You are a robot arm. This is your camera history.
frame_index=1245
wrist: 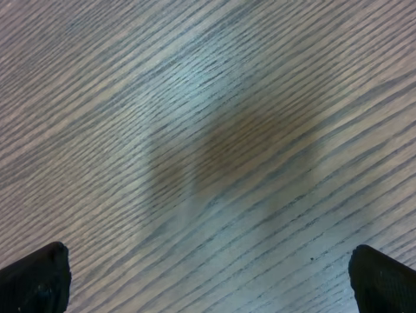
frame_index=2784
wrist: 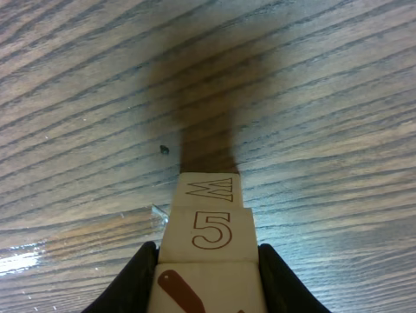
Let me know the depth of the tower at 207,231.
0.093 m
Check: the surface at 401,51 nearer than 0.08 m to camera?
no
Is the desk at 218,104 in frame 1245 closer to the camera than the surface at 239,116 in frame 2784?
no
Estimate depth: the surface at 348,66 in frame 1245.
0.166 m
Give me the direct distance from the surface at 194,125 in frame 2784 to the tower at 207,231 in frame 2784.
0.053 m
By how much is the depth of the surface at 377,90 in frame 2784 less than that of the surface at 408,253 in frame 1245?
0.063 m
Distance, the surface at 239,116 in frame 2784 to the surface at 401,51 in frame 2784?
0.071 m
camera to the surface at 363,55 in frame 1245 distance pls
0.164 m
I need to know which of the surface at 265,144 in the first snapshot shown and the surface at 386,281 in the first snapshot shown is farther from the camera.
the surface at 265,144 in the first snapshot shown
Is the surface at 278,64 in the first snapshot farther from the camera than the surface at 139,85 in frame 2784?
yes
